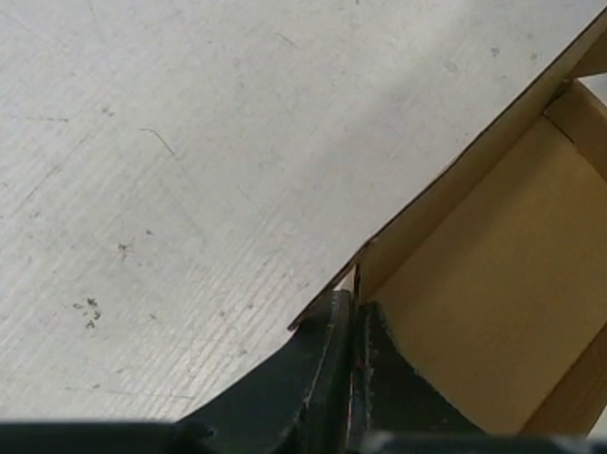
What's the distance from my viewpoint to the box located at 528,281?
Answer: 9.9 inches
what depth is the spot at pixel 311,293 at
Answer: 10.0 inches
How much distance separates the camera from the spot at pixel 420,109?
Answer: 10.7 inches
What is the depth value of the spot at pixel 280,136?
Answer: 10.6 inches
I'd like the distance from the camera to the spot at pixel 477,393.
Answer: 9.6 inches
